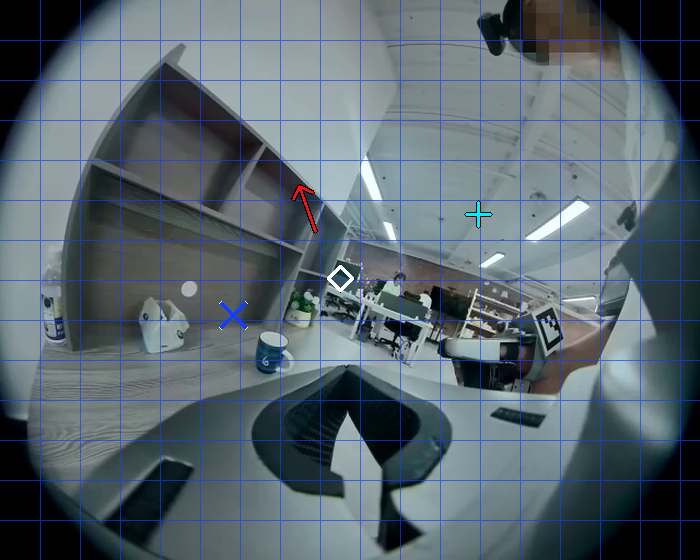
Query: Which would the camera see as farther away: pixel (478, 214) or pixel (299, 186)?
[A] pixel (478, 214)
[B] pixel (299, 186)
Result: [A] pixel (478, 214)
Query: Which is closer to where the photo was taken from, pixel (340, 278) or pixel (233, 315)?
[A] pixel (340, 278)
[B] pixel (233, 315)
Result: [B] pixel (233, 315)
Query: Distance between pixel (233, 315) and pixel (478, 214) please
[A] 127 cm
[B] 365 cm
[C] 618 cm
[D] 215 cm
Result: [B] 365 cm
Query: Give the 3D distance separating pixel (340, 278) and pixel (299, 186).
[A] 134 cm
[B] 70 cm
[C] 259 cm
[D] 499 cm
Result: [C] 259 cm
